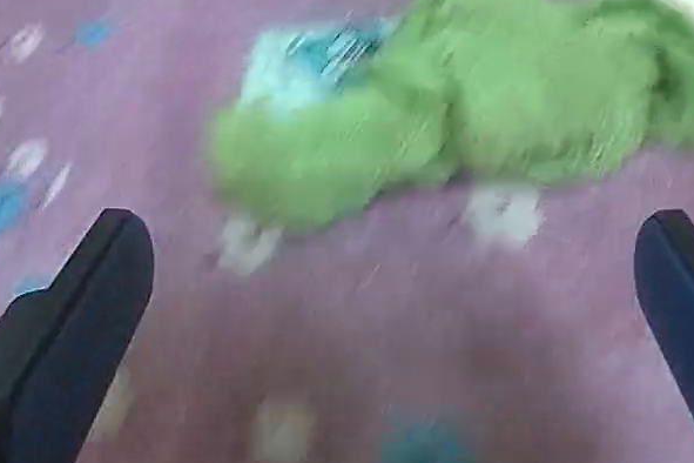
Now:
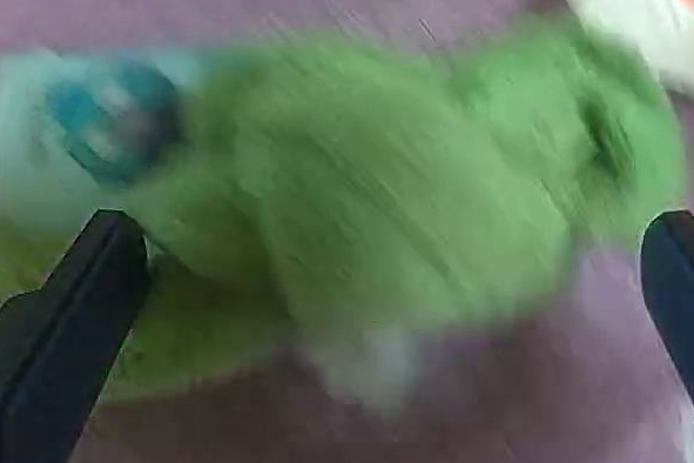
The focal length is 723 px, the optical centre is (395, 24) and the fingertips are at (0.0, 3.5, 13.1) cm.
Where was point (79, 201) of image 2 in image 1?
[314, 100]
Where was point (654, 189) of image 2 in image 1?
out of view
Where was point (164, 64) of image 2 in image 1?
[372, 26]
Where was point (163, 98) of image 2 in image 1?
[370, 38]
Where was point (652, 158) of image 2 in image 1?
out of view
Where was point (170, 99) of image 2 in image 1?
[375, 38]
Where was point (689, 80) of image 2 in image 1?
out of view
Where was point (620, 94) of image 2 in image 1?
[677, 47]
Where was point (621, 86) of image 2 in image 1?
[679, 40]
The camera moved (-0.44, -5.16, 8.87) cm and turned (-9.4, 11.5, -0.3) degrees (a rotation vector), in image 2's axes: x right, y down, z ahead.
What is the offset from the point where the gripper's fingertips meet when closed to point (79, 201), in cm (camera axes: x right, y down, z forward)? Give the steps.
Same point in image 1: (314, 100)
Lens distortion: noticeable, but triangulation still works here
Corrected for the turn = (314, 100) rotated by (9.4, -11.5, 0.3) degrees = (162, -19)
Shift in y = -19 − 201 = -220 px
Pixels from centre = -19 − 24 = -43 px
Depth = (focal length × move down − pixels from centre × move ahead) ÷ shift = (723 × (-5.16) − (-43) × 8.87) ÷ (-220) = (-3730.68 − (-381.41)) ÷ (-220) = -3349.27 ÷ (-220) = 15.2 cm
Right of the camera ≈ -7.3 cm
Down from the camera ≈ 4.1 cm
From the fingertips = (right, down, depth) − fingertips = (-7.3, 4.1, 15.2) − (0.0, 3.5, 13.1) = (-7.3, 0.6, 2.1) cm
Between the fingers? no
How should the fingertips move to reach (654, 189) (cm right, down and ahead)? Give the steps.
Same point in image 1: out of view, so can't triangulate
Depth by eye ≈ 16.0 cm
Right of the camera ≈ 6.1 cm
Down from the camera ≈ 3.9 cm
From the fingertips = (right, down, depth) − fingertips = (6.1, 3.9, 16.0) − (0.0, 3.5, 13.1) = (6.1, 0.4, 2.9) cm
Between the fingers? no
